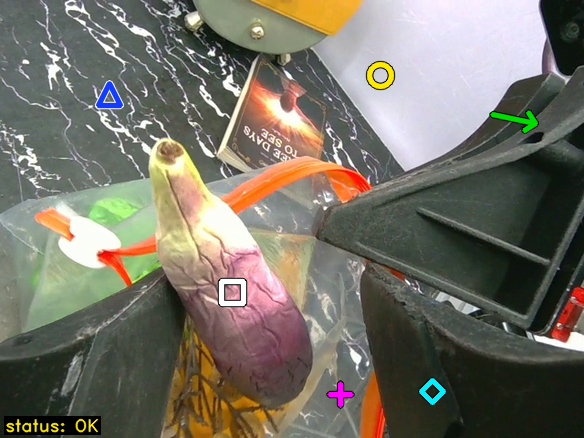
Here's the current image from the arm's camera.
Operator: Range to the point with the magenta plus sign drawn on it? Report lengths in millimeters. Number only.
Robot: 440
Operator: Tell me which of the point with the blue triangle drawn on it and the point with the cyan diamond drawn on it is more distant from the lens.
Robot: point with the blue triangle drawn on it
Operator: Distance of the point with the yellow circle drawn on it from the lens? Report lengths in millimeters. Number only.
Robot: 719
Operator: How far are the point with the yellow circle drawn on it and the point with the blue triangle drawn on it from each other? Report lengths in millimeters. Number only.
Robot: 474
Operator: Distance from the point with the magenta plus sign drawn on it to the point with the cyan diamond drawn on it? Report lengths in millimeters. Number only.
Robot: 396
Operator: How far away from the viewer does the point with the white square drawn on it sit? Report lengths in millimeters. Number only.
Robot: 120
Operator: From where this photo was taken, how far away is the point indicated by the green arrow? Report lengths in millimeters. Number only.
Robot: 148
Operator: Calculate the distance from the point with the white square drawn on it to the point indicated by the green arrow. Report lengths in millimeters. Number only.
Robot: 126
